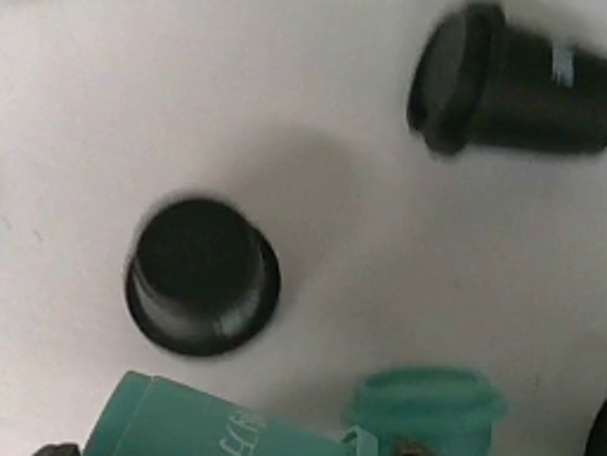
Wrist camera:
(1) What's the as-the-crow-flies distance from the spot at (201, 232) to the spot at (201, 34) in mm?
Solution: I'd say 70 millimeters.
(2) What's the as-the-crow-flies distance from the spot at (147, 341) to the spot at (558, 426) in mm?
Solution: I'd say 103 millimeters.
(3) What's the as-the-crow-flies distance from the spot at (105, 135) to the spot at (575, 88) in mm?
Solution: I'd say 109 millimeters.
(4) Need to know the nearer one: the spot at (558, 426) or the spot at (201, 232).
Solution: The closer one is the spot at (201, 232).
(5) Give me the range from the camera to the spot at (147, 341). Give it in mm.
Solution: Estimated at 221 millimeters.
